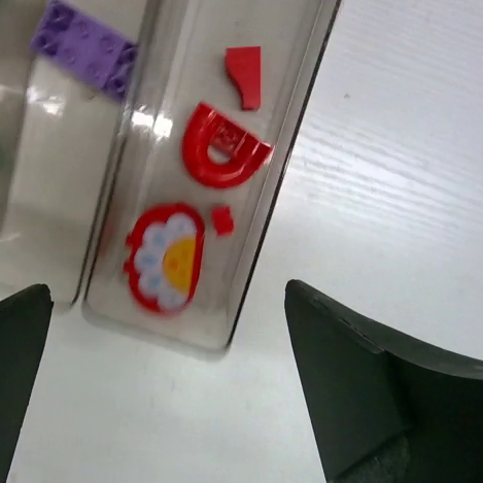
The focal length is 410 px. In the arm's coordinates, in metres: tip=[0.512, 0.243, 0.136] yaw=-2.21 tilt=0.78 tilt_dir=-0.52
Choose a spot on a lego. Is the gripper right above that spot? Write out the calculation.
Lego: pixel (242, 60)
Going straight down, the gripper lands at: (188, 258)
Error right in the picture ~ 0.030 m
Error up in the picture ~ 0.109 m
Picture right, in the arm's axes = (cos(yaw), sin(yaw)) = (cos(-2.21), sin(-2.21)) = (-0.597, -0.803)
Picture up, in the arm's axes = (-sin(yaw), cos(yaw)) = (0.803, -0.597)
Move = error right * picture right + error up * picture up = 0.030 * (-0.597, -0.803) + 0.109 * (0.803, -0.597) = (0.070, -0.089) m
Target = tip + move = (0.512, 0.243) + (0.070, -0.089) = (0.582, 0.154) m
Length of the move = sqrt(0.070**2 + (-0.089)**2) = 0.113 m
Lined up (within 0.02 m)? 0.113 >= 0.02, so no
